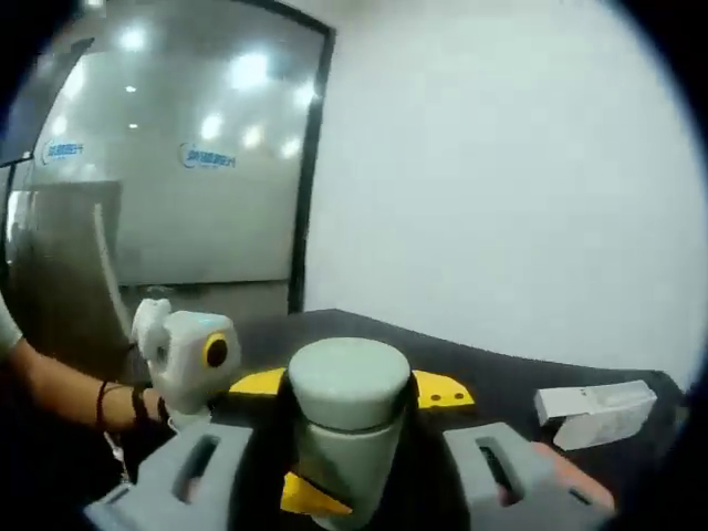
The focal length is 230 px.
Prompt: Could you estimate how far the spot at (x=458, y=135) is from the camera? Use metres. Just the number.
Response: 0.540

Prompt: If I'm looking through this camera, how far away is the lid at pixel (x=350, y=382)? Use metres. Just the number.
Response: 0.089

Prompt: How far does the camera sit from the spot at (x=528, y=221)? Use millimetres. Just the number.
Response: 440

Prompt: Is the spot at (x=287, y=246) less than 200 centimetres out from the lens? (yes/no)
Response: Yes

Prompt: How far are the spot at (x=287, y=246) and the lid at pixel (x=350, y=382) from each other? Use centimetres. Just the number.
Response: 93.7

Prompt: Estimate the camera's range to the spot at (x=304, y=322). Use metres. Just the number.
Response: 0.663

